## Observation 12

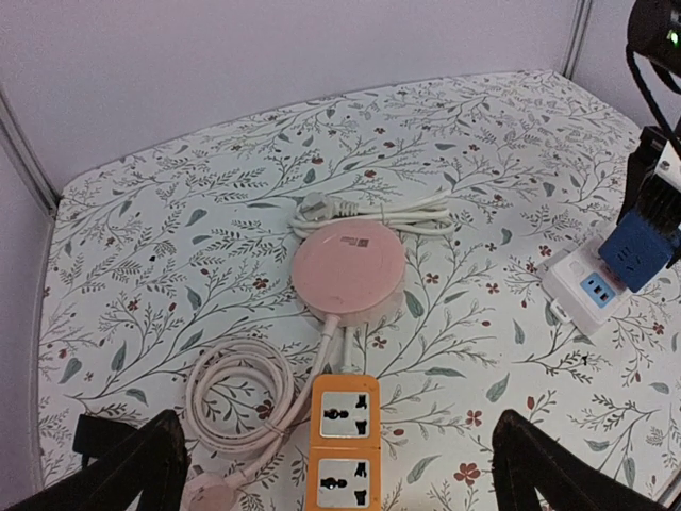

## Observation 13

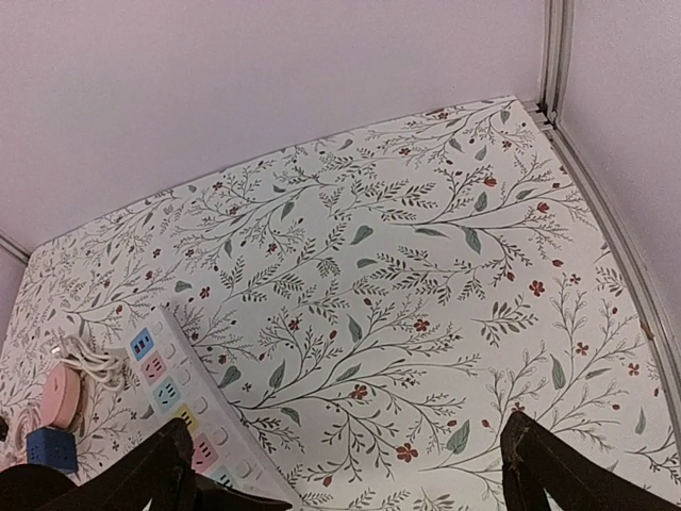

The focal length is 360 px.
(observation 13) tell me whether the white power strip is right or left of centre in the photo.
Left

